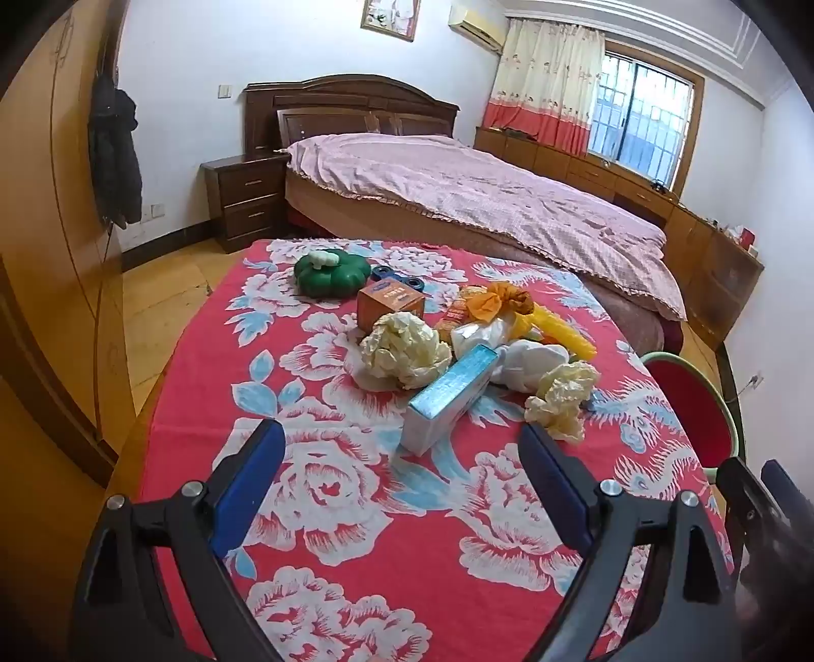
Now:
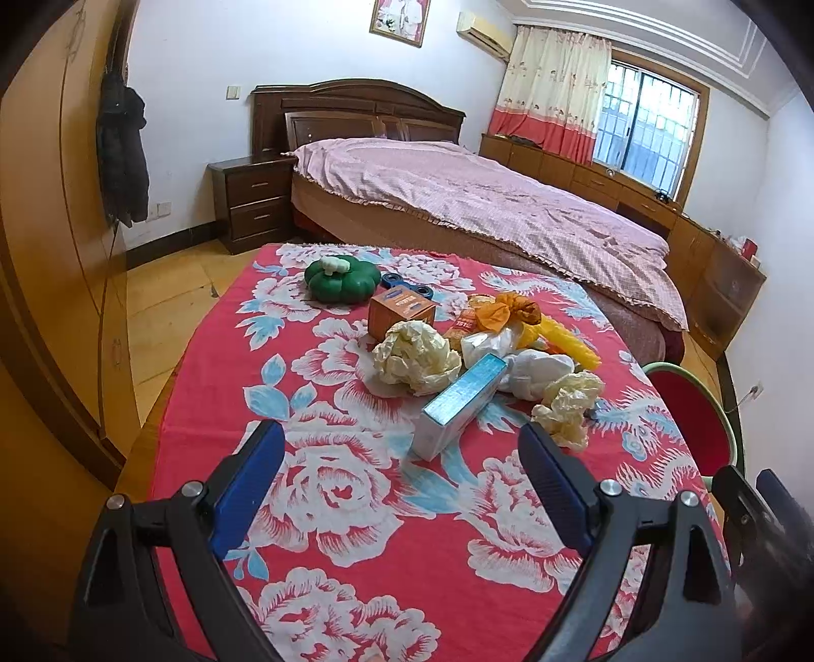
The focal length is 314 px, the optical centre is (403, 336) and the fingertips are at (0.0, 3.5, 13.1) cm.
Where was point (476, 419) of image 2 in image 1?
[468, 413]
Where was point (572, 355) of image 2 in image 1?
[567, 345]
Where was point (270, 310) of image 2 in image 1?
[260, 306]
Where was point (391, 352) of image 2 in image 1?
[379, 345]
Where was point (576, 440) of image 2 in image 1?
[571, 433]
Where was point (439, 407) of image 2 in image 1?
[426, 400]
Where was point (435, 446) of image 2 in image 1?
[424, 441]
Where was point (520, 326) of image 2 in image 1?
[512, 316]
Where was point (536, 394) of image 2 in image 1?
[530, 386]
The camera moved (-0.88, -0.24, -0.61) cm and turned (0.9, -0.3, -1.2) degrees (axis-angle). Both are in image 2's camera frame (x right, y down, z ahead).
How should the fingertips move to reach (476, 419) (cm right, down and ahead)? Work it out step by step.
Match in image 1: (468, 413)
Lens distortion: small
With the camera's turn undone = (468, 413) rotated by (-0.9, 0.3, 1.2) degrees = (468, 420)
Shift in x = 468 - 476 = -8 px, too small to triangulate
Depth ≈ 25.8 cm
Right of the camera ≈ 6.3 cm
Down from the camera ≈ 7.1 cm
Offset = (right, down, depth) - fingertips = (6.3, 7.1, 25.8) - (0.0, 3.5, 13.1) = (6.3, 3.6, 12.7) cm
Between the fingers? no
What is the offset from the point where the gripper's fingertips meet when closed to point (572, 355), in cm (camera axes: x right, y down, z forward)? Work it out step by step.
Match in image 1: (567, 345)
Lens distortion: too large to triangulate
Depth ≈ 28.1 cm
Right of the camera ≈ 17.0 cm
Down from the camera ≈ 1.8 cm
Offset = (right, down, depth) - fingertips = (17.0, 1.8, 28.1) - (0.0, 3.5, 13.1) = (17.0, -1.7, 15.0) cm
Between the fingers? no
